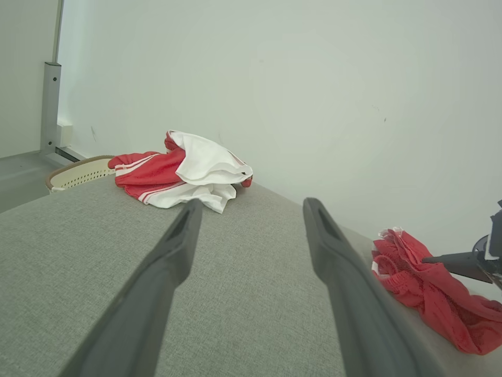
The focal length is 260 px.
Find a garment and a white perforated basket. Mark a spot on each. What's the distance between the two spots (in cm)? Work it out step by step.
Garment: at (470, 320), depth ≈ 31.8 cm
White perforated basket: at (89, 169), depth ≈ 80.6 cm
Difference across the image ≈ 82.1 cm
Depth difference = 80.6 - 31.8 = 48.8 cm
Straight-line distance = √(difference across the image² + depth difference²) = √(82.1² + 48.8²) = 95.5 cm
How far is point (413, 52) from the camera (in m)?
0.58
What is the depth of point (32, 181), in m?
0.85
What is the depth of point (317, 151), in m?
0.70
